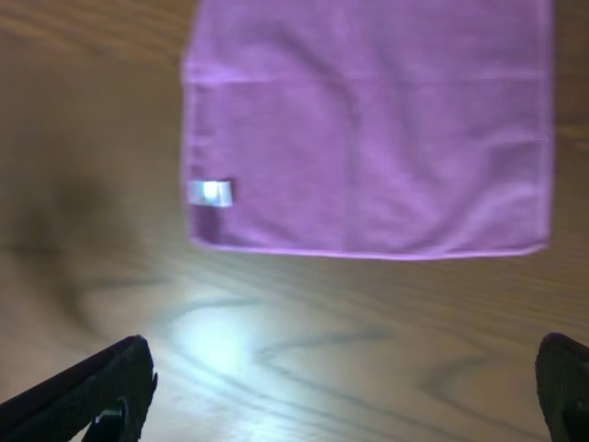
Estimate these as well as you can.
Operator: From the camera's view, is it false that the small white tag at 210,194 is to the left of the gripper?
Robot: No
Operator: To push the small white tag at 210,194 away from the gripper, which side of it should your hand go on, left or right, as seen from the camera?
Robot: Right
